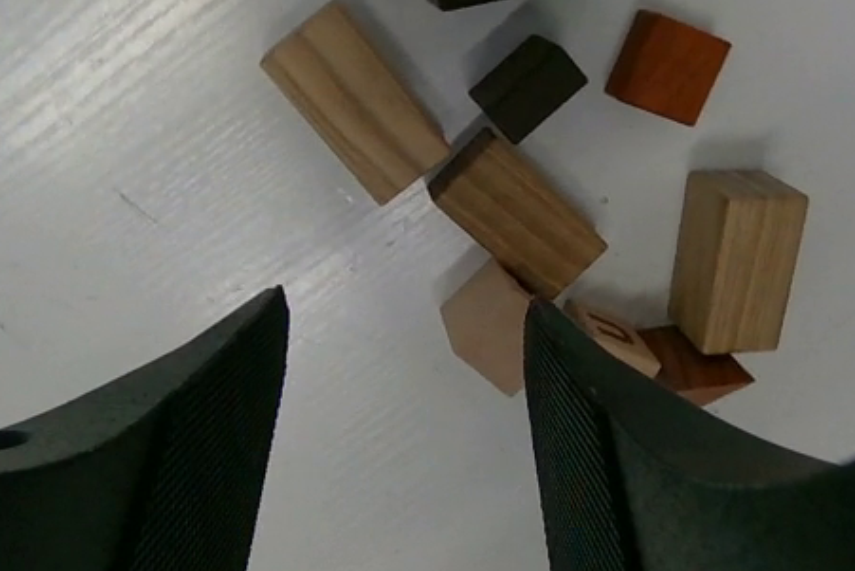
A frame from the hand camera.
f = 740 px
(1) If the orange-red cube located at 668,67 slid straight away from the gripper, which way would it move across this image, right or left?
a: right
b: left
Solution: a
(2) In a copy of this image mirrored top-to-bottom, is the tan block located at 353,101 to the left or right of the orange-red cube located at 668,67?
a: right
b: left
Solution: b
(3) Suppose the picture is drawn on a screen starting at its top row. Which shows up first, the tan block located at 353,101 or the brown block located at 516,211?
a: the brown block
b: the tan block
Solution: b
(4) To guard the brown block located at 516,211 against a sideways collision with the tan block located at 353,101, on which side of the brown block located at 516,211 should a bumper go, right or left?
a: right
b: left
Solution: b
(5) If y coordinates were measured upward from the bottom edge of the photo, which of the orange-red cube located at 668,67 or the brown block located at 516,211 would have the larger y?
a: the orange-red cube
b: the brown block
Solution: a
